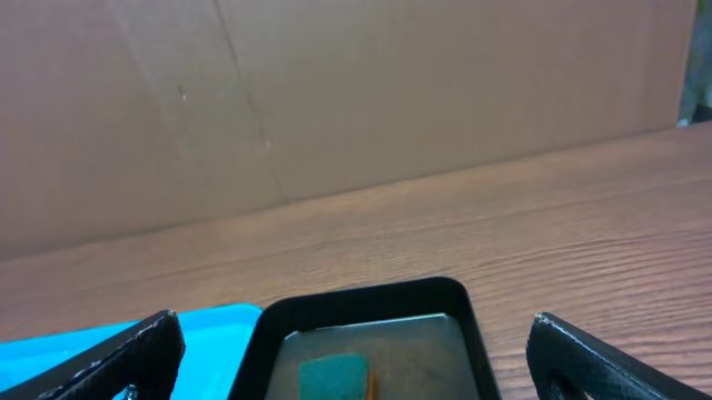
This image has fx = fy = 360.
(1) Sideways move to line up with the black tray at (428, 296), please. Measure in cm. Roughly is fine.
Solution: right 7 cm
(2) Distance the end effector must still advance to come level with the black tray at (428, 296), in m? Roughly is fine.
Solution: 0.19 m
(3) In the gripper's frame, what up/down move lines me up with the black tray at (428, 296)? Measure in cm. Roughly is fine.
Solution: down 15 cm
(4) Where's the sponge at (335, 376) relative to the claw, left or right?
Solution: left
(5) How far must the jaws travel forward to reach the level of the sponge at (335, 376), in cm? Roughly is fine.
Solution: 12 cm
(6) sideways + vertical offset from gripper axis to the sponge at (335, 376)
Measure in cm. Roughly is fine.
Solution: left 1 cm, then down 16 cm
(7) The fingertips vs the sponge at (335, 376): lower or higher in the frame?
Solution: higher
